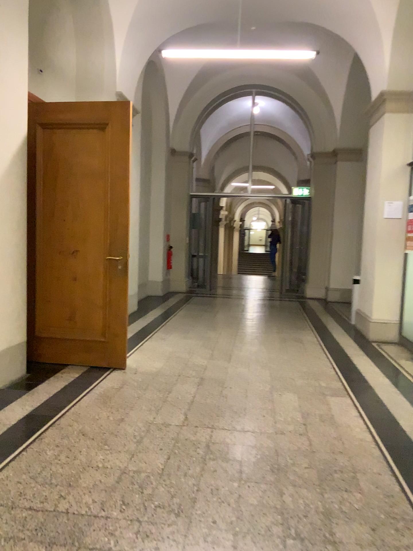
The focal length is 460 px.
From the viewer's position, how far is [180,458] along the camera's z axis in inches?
97.1

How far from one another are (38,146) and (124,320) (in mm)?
1768

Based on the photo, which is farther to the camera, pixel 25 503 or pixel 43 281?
pixel 43 281

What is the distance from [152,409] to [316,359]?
6.57 ft

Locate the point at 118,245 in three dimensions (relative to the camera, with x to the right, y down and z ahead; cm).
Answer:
(-78, -21, 407)

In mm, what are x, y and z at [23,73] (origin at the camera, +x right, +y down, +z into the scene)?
(-1423, -1533, 3570)

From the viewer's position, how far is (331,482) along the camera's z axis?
229cm

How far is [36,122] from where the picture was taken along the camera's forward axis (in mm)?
4137

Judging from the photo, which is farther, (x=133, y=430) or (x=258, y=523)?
(x=133, y=430)

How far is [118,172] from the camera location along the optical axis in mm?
4012

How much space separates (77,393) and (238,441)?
1.33 m

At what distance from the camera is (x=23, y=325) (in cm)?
388

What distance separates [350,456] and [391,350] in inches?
101

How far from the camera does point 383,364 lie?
14.4ft

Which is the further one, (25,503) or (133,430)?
(133,430)

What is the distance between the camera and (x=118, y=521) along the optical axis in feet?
6.30

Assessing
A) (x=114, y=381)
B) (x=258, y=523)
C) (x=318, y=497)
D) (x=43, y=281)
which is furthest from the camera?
(x=43, y=281)

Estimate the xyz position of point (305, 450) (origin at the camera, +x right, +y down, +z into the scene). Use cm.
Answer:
(57, 104, 262)

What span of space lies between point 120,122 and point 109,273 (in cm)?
133

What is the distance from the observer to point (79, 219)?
4.13 metres

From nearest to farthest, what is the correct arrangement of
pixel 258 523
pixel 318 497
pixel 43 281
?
pixel 258 523 → pixel 318 497 → pixel 43 281

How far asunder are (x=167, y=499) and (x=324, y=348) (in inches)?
127

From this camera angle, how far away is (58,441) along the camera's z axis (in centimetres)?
262
